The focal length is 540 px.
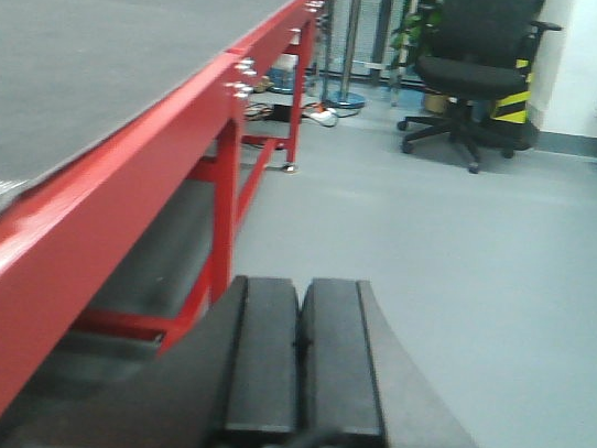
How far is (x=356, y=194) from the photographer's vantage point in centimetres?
239.6

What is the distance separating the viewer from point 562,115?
312.6 cm

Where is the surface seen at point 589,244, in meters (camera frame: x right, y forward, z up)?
(1.138, 2.157, -0.080)

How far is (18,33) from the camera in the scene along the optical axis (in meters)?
0.935

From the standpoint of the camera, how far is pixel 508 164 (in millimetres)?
2921

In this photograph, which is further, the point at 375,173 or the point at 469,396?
the point at 375,173

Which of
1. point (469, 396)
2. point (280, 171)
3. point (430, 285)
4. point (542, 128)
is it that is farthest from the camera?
point (542, 128)

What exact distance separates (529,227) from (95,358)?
1.737 m

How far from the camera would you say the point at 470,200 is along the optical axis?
244.3 cm

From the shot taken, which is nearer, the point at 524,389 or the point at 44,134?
the point at 44,134

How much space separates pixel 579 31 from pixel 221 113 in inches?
114.37

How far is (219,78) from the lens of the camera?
804 mm

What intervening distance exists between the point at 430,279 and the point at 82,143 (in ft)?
4.880

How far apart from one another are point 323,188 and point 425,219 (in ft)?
1.554

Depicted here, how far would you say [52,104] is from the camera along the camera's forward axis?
0.611 metres

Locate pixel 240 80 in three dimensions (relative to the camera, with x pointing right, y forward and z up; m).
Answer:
(-0.088, 0.821, 0.220)

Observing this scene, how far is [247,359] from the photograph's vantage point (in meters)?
0.096

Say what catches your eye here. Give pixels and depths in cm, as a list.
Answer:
- red table (116, 170): 45.4 cm
